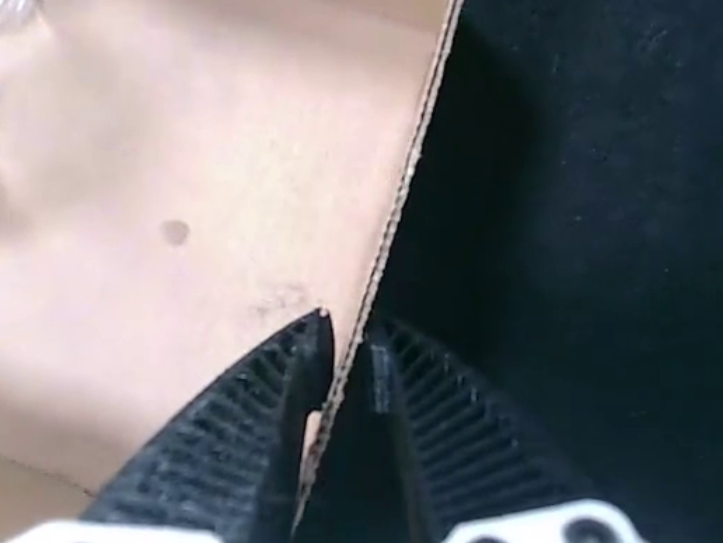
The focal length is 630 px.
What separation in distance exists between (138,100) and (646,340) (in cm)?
14.3

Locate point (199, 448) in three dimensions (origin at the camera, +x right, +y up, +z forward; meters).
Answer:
(-0.024, -0.026, 0.097)

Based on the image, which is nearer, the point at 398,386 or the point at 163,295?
the point at 398,386

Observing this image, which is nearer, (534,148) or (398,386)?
(398,386)

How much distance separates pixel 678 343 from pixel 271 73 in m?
0.123

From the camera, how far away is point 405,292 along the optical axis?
0.159m

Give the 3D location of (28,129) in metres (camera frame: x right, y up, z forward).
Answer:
(-0.087, 0.037, 0.169)

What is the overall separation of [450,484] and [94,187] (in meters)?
0.124

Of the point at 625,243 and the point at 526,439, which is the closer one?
the point at 526,439

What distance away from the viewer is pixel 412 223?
0.160 meters

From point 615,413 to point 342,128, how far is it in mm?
98

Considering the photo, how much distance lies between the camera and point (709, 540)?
15.2 centimetres

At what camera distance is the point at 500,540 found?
0.080 m

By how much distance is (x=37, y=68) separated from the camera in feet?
0.556

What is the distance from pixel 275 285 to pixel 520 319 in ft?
0.204

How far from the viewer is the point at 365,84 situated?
0.163m

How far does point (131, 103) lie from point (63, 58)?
0.072 ft

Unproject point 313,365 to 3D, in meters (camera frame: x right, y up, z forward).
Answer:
(-0.009, -0.018, 0.122)

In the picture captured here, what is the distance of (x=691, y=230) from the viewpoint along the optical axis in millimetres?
154

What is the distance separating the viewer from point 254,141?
0.541 ft

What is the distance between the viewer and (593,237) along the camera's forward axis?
156mm
